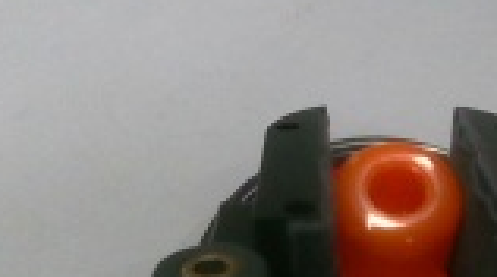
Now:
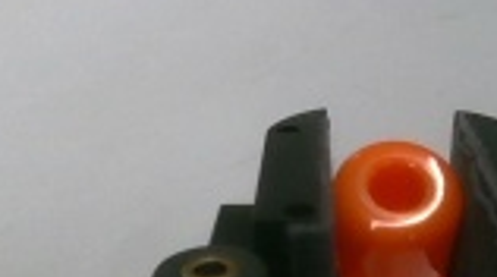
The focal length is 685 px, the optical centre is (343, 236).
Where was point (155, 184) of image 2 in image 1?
[191, 47]
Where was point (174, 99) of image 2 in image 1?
out of view
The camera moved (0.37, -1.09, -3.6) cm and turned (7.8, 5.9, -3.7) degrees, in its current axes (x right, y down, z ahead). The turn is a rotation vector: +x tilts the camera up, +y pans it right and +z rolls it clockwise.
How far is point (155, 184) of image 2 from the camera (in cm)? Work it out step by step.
Same point in image 1: (191, 47)
Lens distortion: small
Corrected for the turn = (191, 47) rotated by (-7.8, -5.9, 3.7) degrees = (130, 129)
Parallax in y = 129 - 184 = -55 px
Pixels from centre = 129 - 236 = -107 px
Depth = (focal length * move down - pixels from centre * move ahead) / parallax = (685 * (-1.09) - (-107) * (-3.6)) / (-55) = (-746.65 - 385.2) / (-55) = -1131.85 / (-55) = 20.6 cm
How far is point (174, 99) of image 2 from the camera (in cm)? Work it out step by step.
Same point in image 1: out of view, so can't triangulate
Depth ≈ 23.1 cm
